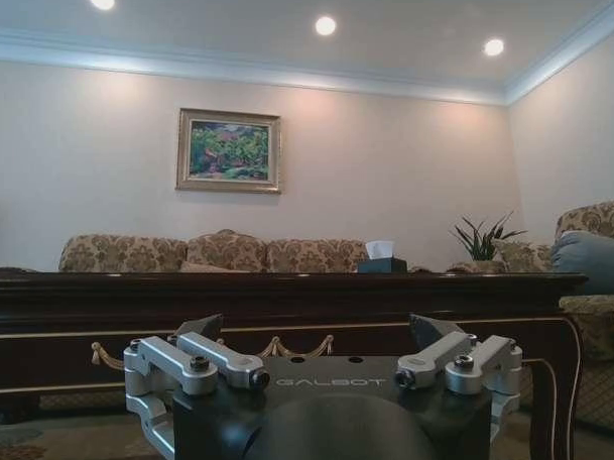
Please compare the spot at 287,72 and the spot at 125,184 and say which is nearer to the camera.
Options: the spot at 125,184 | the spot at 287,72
the spot at 125,184
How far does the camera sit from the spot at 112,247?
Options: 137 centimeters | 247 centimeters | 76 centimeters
247 centimeters
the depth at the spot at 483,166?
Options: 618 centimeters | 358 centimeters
358 centimeters
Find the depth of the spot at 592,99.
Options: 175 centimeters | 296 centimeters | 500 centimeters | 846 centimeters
296 centimeters
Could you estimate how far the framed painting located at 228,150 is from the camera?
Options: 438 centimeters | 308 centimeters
308 centimeters
